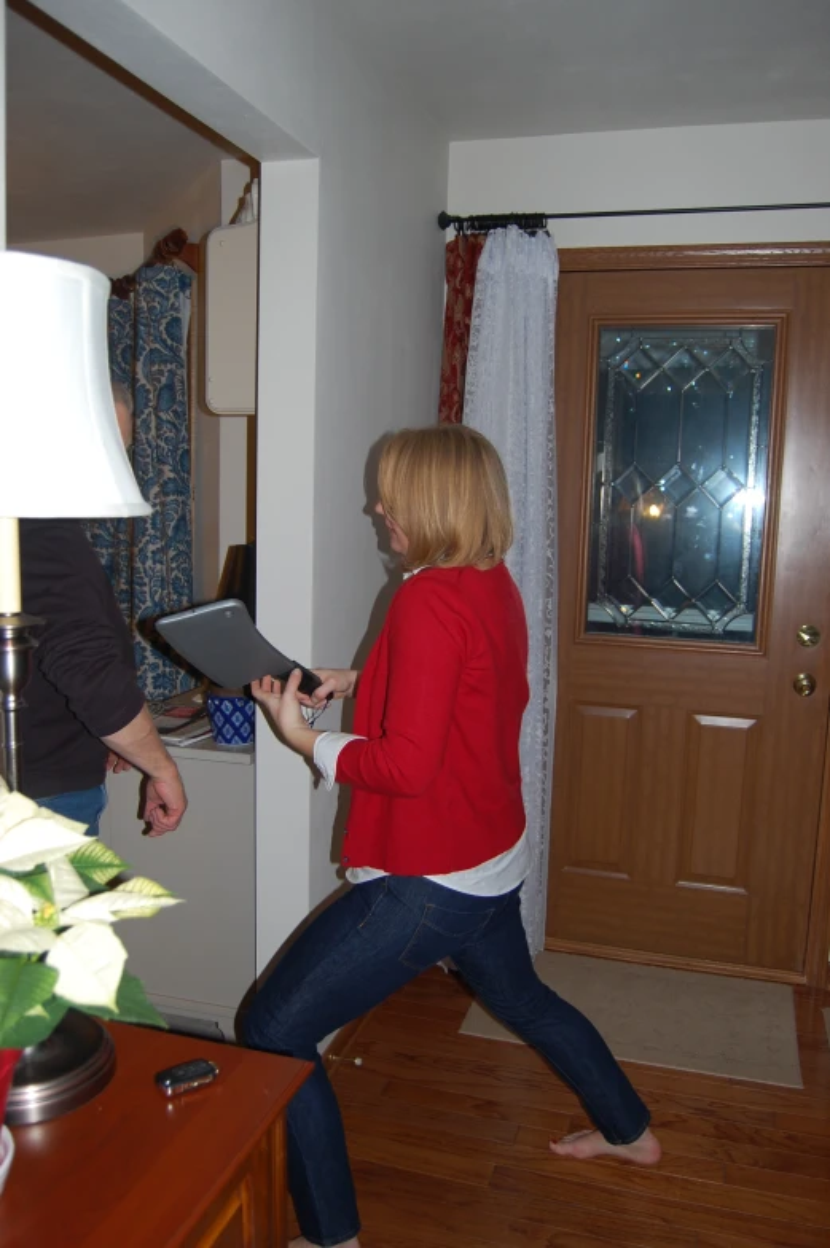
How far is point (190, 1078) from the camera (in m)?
1.01
